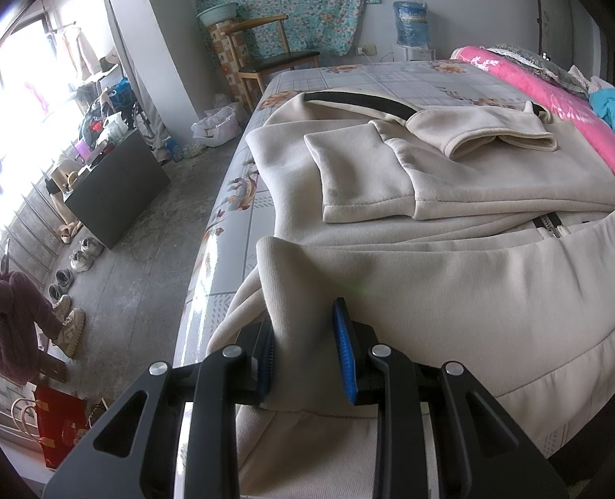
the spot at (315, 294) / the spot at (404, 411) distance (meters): 0.07
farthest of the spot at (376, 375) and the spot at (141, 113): spot at (141, 113)
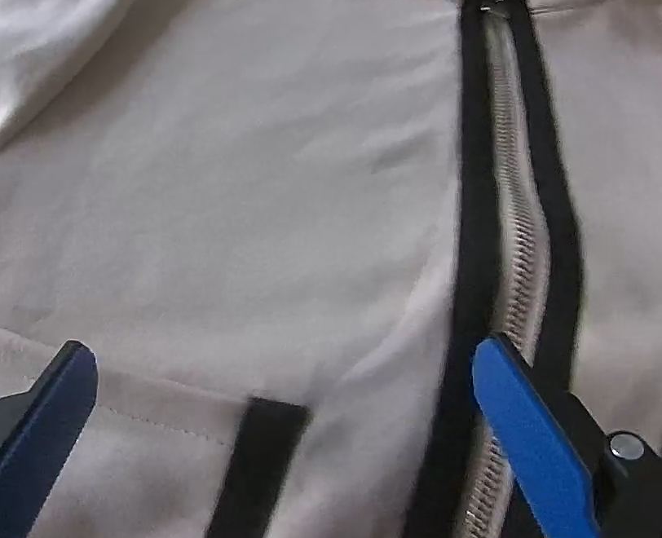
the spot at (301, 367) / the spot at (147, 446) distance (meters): 0.05
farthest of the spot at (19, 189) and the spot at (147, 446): spot at (19, 189)
